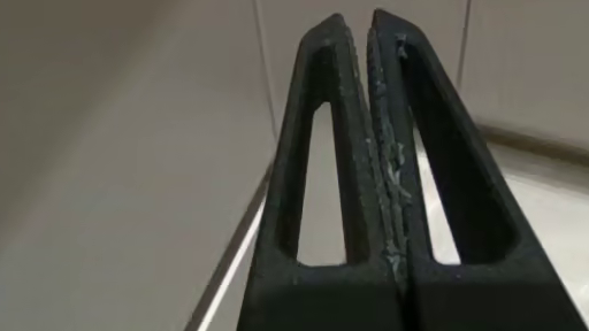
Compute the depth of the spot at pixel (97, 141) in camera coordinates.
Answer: 0.324 metres
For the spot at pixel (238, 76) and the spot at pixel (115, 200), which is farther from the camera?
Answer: The spot at pixel (238, 76)
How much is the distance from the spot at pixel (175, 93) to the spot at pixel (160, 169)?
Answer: 0.040 metres
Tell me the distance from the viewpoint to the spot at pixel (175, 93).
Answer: 0.379 metres
